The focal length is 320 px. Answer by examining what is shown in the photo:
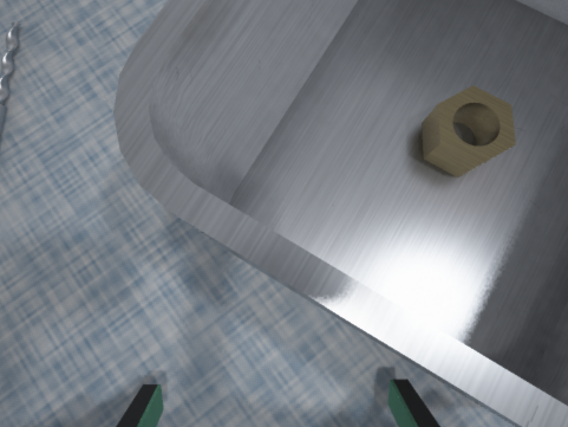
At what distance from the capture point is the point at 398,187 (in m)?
0.12

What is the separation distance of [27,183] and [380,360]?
151 mm

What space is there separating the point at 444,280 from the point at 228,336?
81mm

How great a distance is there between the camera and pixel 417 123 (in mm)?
130

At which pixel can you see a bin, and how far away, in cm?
[351, 181], 12.4 cm

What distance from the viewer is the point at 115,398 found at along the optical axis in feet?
0.36

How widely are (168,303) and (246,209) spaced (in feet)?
0.15

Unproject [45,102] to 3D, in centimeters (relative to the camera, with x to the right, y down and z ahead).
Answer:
(-9.9, -4.6, 13.4)

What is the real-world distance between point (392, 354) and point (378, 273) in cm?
2.9

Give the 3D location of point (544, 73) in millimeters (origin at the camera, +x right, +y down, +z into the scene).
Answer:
(105, -56, 135)

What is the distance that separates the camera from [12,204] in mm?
124

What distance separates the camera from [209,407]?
4.26 inches

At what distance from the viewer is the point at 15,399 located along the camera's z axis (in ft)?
0.35

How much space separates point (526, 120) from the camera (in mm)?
131

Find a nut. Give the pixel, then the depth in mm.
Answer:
(481, 122), 123 mm

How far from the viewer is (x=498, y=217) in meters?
0.12
